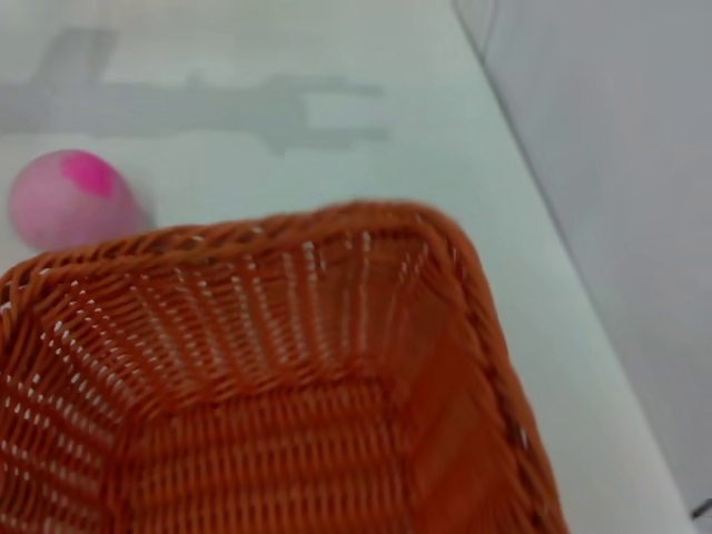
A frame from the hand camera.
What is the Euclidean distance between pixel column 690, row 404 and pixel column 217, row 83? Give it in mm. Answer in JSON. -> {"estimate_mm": 370}
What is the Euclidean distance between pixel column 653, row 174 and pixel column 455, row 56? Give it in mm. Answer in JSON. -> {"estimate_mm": 257}
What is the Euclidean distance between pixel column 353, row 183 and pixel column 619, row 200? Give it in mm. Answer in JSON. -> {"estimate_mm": 166}
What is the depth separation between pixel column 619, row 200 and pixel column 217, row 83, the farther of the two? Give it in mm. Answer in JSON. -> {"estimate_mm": 144}
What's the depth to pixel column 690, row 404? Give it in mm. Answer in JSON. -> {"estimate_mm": 309}
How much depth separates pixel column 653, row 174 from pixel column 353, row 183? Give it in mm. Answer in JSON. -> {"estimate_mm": 119}
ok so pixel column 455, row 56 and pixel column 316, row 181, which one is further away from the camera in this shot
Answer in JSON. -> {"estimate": "pixel column 455, row 56"}
